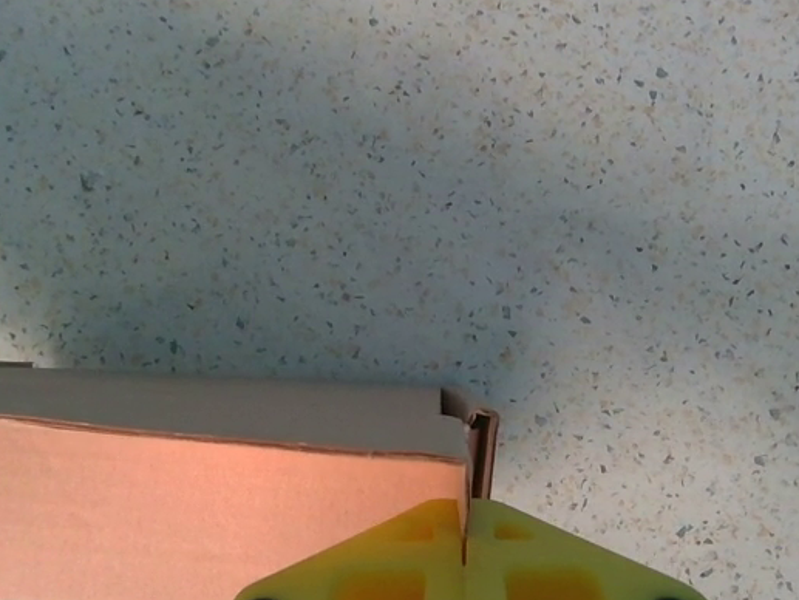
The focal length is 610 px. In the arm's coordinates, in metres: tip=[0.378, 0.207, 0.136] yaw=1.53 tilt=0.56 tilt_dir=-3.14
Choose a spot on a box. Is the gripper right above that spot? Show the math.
Box: at (190, 511)
Spot straight below the gripper: (471, 441)
Gap right in the picture ≈ -0.049 m
Gap up in the picture ≈ 0.000 m
Picture right, in the arm's axes = (cos(yaw), sin(yaw)) = (cos(1.53), sin(1.53)) = (0.041, 0.999)
Picture up, in the arm's axes = (-sin(yaw), cos(yaw)) = (-0.999, 0.041)
Move = gap right × picture right + gap up × picture up = -0.049 × (0.041, 0.999) + 0.000 × (-0.999, 0.041) = (-0.002, -0.049) m
New position = tip + move = (0.378, 0.207) + (-0.002, -0.049) = (0.376, 0.158) m
Distance to move = √((-0.002)² + (-0.049)²) = 0.049 m
Lined up (within 0.02 m)? 0.049 ≥ 0.02, so no
